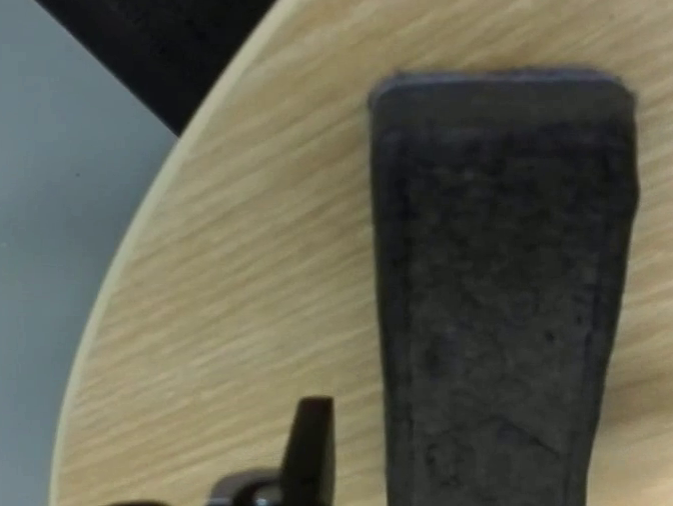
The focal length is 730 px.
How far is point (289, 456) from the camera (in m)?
0.130
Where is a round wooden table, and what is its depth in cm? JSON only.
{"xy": [226, 351], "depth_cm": 18.6}
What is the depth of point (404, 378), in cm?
16.3
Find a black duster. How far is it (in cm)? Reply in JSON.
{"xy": [505, 309], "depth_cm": 15.1}
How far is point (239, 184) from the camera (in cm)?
15.9
